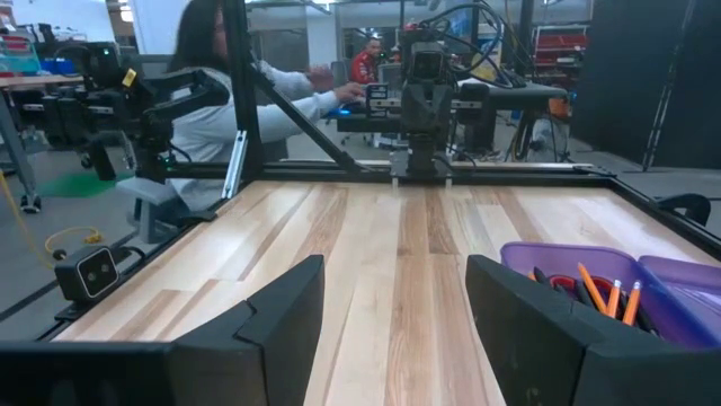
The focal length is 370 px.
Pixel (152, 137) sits 74 centimeters from the camera.
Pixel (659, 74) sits 258 centimeters from the camera.
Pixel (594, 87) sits 310 centimeters from the camera.
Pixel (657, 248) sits 48 centimeters from the camera.
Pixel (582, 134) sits 328 centimeters from the camera.
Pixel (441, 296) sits 40 centimeters from the camera.
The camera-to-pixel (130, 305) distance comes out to 39 centimeters.
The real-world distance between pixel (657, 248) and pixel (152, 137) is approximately 88 centimeters.
